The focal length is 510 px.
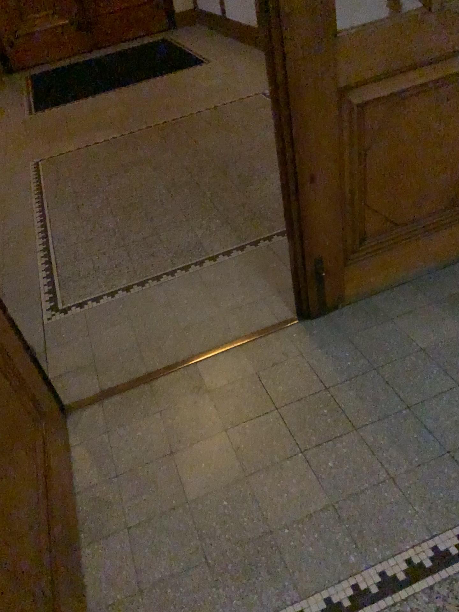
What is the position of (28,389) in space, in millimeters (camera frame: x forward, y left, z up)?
(1564, 617, -279)

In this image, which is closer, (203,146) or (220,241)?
(220,241)

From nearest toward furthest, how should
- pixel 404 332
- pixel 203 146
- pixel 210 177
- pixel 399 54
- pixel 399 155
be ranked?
1. pixel 399 54
2. pixel 399 155
3. pixel 404 332
4. pixel 210 177
5. pixel 203 146

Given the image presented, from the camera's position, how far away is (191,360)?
2096 mm

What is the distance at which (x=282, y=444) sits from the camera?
170 cm

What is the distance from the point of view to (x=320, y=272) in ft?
6.69

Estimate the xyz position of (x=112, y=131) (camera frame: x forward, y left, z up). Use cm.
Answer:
(466, 107, 155)

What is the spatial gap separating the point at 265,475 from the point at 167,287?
47.3 inches

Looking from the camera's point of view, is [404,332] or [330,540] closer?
[330,540]

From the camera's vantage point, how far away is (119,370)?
2.12 m

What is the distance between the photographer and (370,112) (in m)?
1.72

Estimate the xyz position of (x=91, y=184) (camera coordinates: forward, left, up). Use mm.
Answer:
(3748, 1019, 855)

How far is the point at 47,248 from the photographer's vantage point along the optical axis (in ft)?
10.2

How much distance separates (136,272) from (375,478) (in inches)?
64.8

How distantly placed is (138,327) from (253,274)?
61 centimetres

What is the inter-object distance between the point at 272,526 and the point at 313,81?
136 centimetres

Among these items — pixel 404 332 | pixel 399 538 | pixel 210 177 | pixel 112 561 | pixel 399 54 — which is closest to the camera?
pixel 399 538

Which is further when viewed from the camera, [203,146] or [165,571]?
[203,146]

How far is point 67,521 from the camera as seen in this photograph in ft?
4.78

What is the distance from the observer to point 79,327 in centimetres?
242

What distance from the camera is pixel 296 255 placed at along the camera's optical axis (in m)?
1.96

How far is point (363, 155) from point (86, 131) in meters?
3.68

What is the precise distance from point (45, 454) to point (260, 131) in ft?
10.3
